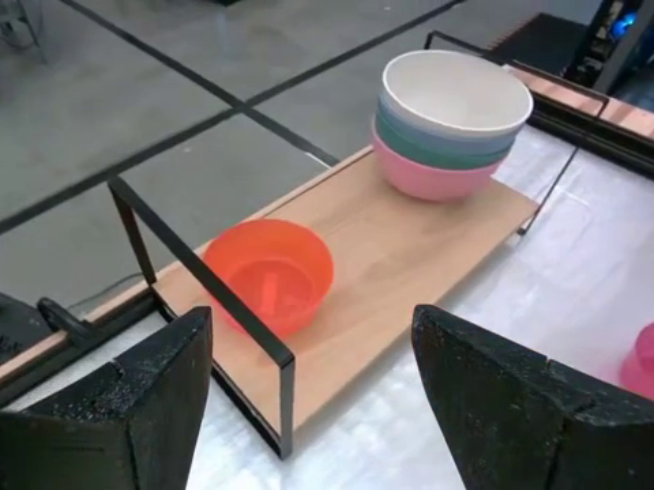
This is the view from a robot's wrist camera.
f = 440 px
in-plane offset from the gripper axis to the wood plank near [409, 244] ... 13.4 cm to the right, then 10.1 cm down
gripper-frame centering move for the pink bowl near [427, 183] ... 15.2 cm to the right, then 3.8 cm down
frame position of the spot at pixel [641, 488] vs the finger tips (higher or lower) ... lower
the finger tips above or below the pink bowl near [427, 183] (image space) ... below
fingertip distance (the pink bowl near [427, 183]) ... 39.9 cm
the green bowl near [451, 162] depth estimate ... 43.6 cm
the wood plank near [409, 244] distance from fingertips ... 38.7 cm
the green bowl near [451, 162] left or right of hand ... right
